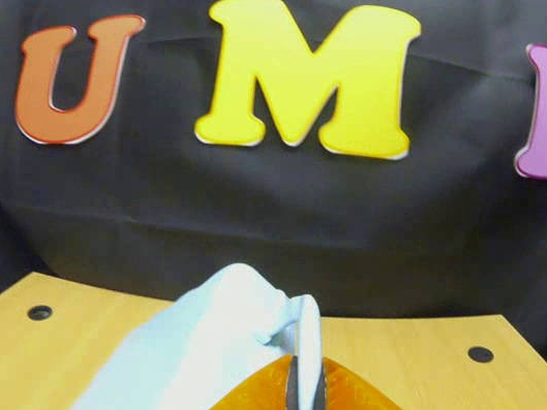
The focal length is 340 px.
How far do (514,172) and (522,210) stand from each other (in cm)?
9.0

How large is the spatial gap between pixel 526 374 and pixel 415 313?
28.0 cm

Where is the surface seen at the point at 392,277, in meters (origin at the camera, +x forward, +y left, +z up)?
(0.562, -0.218, -0.152)

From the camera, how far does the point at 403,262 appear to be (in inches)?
21.72

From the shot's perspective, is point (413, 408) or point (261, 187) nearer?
point (413, 408)

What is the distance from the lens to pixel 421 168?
1.663 feet

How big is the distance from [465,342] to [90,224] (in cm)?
77.5

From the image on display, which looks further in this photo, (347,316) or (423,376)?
(347,316)

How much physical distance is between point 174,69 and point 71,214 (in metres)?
0.37

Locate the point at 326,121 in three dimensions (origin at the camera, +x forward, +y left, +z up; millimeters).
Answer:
(498, -81, 151)

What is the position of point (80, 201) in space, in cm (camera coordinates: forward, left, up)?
(55.7, 37.7, 1.1)

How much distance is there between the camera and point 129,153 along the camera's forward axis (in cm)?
52.8

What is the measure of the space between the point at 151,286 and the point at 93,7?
0.63 metres

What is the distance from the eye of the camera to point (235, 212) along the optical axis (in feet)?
1.80

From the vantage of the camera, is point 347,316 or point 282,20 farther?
point 347,316

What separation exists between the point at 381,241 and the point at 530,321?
18.89 inches

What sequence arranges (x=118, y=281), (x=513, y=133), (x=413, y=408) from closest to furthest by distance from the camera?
1. (x=413, y=408)
2. (x=513, y=133)
3. (x=118, y=281)

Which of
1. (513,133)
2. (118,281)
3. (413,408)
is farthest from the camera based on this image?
(118,281)

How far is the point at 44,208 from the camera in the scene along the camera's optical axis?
0.56 metres

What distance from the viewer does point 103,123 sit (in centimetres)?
51.0

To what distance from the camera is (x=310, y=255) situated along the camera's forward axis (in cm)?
56.0

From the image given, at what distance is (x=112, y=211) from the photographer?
0.56 m

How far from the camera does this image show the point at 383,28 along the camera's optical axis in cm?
43.8
